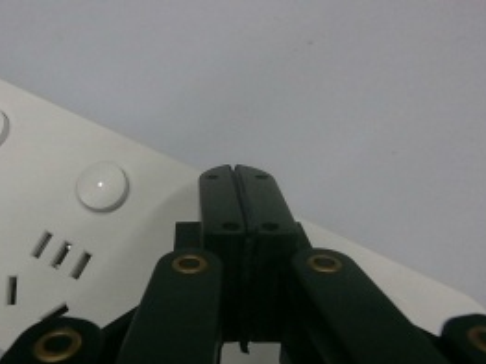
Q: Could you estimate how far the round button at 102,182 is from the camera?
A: 11.5 centimetres
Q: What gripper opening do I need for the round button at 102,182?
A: 1.4 centimetres
